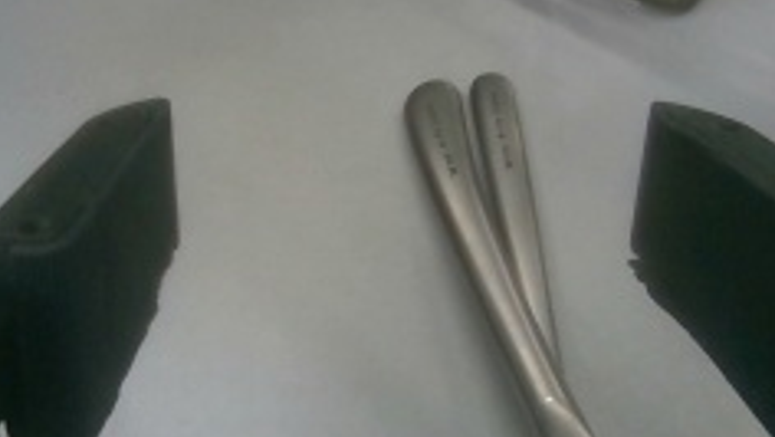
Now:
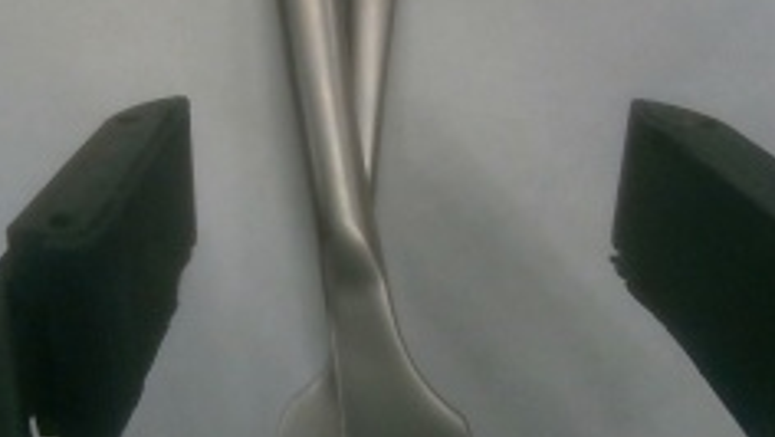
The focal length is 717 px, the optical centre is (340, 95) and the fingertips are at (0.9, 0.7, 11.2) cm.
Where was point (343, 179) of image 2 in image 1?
[530, 358]
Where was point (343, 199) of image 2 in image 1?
[539, 378]
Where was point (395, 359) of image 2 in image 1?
out of view
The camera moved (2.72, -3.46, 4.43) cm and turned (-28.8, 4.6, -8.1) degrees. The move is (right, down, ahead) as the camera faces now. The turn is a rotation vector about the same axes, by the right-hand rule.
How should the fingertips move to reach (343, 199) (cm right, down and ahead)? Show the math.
In image 1: (539, 378)
Lens distortion: small
With the camera's turn undone = (539, 378) rotated by (28.8, -4.6, 8.1) degrees = (452, 22)
Disparity in y = 22 - 199 = -177 px
Pixels from centre = 22 - 95 = -73 px
Depth = (focal length × move down - pixels from centre × move ahead) / disparity = (717 × (-3.46) - (-73) × 4.43) / (-177) = (-2480.82 - (-323.39)) / (-177) = -2157.43 / (-177) = 12.2 cm
Right of the camera = (x - centre x) × depth / focal length = (343 - 340) × 12.2 / 717 = 0.1 cm
Down from the camera = (y - centre y) × depth / focal length = (199 - 95) × 12.2 / 717 = 1.8 cm
From the fingertips = (right, down, depth) - fingertips = (0.1, 1.8, 12.2) - (0.9, 0.7, 11.2) = (-0.8, 1.1, 1.0) cm
Would the fingertips close on that exact spot? maybe
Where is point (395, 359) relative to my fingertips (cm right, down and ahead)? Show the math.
In image 1: out of view, so can't triangulate
Depth ≈ 12.6 cm
Right of the camera = (x - centre x) × depth / focal length = (395 - 340) × 12.6 / 717 = 1.0 cm
Down from the camera = (y - centre y) × depth / focal length = (359 - 95) × 12.6 / 717 = 4.6 cm
From the fingertips = (right, down, depth) - fingertips = (1.0, 4.6, 12.6) - (0.9, 0.7, 11.2) = (0.1, 3.9, 1.4) cm
Would the fingertips close on that exact spot? no
